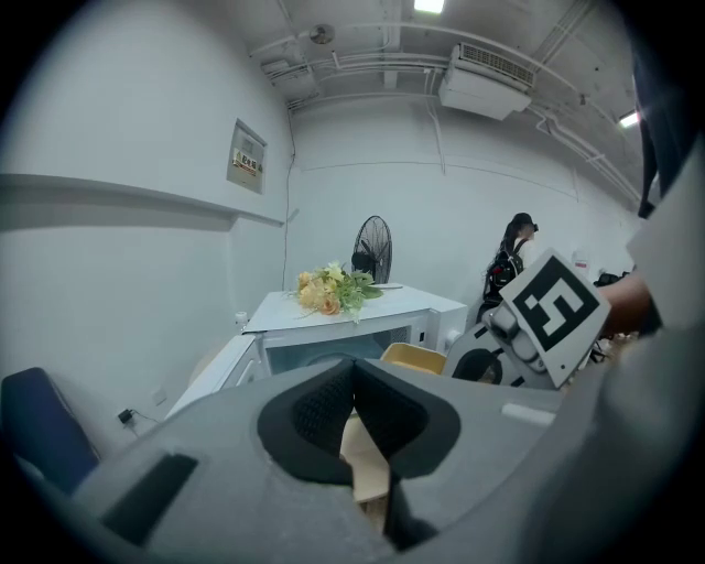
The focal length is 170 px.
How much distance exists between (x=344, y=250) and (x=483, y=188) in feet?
5.83

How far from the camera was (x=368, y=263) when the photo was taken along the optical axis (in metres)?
1.45

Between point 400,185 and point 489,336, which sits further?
point 400,185

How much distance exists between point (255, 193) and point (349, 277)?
1390 millimetres

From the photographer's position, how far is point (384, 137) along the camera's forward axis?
153.2cm

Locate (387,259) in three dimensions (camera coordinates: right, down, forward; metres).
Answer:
(0.357, -0.193, 1.678)

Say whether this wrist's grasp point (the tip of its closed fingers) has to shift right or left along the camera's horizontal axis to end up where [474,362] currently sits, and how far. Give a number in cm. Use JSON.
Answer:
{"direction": "right", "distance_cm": 12.9}

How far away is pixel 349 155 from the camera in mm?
1613

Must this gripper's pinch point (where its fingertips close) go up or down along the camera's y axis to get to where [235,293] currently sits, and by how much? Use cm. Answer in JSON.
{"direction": "down", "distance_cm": 7.2}

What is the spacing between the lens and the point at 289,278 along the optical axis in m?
1.83

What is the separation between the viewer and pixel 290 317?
27.7 centimetres

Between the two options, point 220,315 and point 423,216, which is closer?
point 220,315

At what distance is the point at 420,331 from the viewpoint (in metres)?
0.33

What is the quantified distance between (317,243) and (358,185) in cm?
77.6

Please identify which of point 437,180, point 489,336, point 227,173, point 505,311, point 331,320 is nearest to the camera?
point 505,311

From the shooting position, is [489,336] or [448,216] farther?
[448,216]

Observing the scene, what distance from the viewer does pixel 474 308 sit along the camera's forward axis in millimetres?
1724

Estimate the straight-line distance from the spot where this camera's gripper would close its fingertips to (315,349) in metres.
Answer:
0.45

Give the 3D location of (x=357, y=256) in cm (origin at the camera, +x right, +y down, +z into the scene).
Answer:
(4.4, -19.4, 145.2)

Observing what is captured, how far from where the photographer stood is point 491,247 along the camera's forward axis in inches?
62.28

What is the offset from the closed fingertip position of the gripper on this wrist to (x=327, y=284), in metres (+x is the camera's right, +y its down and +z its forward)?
(-0.054, -0.041, 0.195)

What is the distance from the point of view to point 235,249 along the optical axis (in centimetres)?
115.2

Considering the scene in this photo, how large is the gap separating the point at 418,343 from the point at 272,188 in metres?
1.77

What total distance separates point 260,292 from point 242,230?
22.82 inches

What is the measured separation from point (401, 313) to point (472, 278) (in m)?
1.87

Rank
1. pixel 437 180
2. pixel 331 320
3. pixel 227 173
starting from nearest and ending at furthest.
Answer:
1. pixel 331 320
2. pixel 227 173
3. pixel 437 180

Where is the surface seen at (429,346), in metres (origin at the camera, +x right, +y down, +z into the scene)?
(0.168, 0.151, 0.332)
